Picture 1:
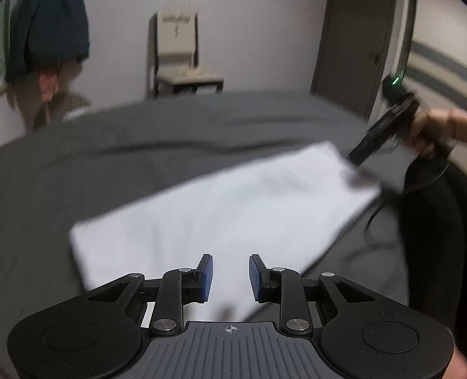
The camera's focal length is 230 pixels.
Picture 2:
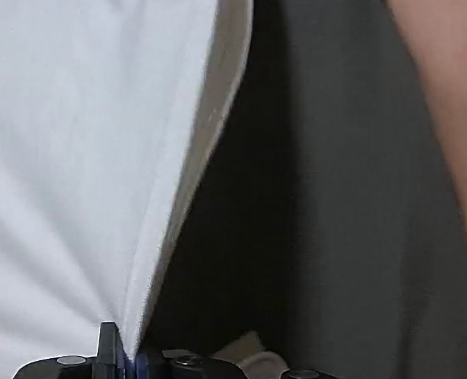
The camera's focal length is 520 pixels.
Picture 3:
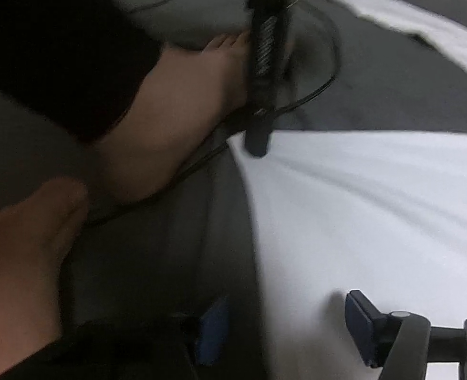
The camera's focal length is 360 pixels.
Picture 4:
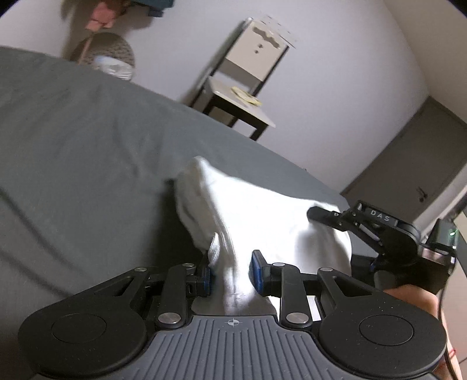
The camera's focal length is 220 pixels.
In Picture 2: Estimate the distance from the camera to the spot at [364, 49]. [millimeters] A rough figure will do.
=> 242 mm.
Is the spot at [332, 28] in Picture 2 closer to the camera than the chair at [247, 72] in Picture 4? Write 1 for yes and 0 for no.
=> 1
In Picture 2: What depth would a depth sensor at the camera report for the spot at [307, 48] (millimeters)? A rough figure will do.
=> 254 mm.
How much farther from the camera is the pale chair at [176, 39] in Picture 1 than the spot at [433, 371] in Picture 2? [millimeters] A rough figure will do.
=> 1218 mm.
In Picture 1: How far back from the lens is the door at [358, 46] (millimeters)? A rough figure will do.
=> 1941 mm.
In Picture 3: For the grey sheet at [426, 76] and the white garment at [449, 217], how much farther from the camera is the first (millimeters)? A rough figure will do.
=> 107 mm.
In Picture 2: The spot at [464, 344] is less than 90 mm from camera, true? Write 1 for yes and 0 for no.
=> 0
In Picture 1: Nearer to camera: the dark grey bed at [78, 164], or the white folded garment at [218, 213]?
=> The white folded garment.
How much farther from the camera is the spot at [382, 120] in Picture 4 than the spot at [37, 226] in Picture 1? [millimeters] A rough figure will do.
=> 1591 mm.
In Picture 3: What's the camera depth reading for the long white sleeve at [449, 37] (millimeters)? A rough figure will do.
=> 348 mm.
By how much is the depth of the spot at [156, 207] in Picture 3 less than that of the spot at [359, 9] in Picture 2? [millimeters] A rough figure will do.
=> 43 mm.
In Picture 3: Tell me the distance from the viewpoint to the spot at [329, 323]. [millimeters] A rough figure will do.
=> 151 mm.
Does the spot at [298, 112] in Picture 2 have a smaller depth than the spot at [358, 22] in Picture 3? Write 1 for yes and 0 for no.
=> 1
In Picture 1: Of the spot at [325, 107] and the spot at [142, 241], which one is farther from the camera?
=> The spot at [325, 107].
